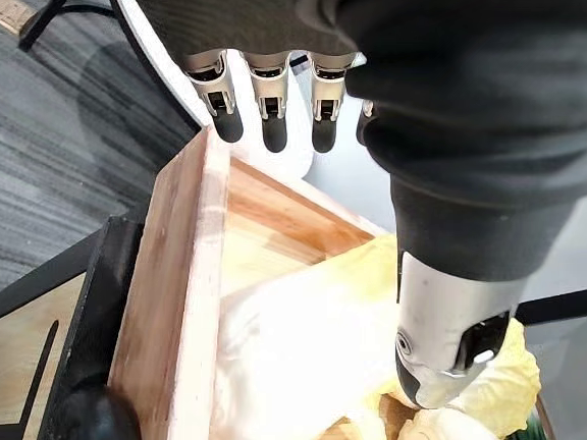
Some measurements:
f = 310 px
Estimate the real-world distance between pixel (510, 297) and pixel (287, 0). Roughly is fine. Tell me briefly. Estimated: 84 millimetres.
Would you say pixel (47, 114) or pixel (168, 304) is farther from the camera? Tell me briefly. That would be pixel (47, 114).
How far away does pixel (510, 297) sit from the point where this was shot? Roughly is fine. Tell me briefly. Close to 72 millimetres.
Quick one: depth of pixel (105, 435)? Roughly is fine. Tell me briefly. Around 110 millimetres.
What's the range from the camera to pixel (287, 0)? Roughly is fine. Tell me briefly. Looks like 65 millimetres.
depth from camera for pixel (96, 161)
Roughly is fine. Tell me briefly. Close to 806 millimetres.
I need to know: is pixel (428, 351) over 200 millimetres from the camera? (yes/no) no
